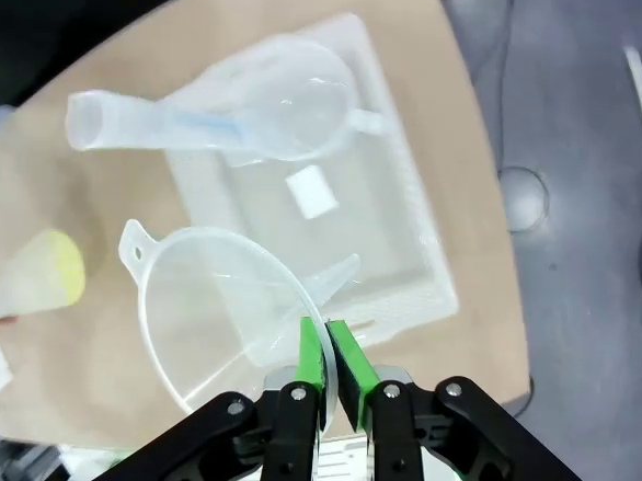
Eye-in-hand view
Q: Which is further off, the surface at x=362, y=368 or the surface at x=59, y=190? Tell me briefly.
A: Probably the surface at x=59, y=190.
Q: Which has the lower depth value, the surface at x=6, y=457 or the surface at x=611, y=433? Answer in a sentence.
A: The surface at x=611, y=433 is nearer.
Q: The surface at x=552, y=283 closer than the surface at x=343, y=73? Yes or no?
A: no
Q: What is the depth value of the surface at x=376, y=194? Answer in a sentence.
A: It's 40.9 cm away.
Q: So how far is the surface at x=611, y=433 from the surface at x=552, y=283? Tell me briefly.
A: 80.0 cm
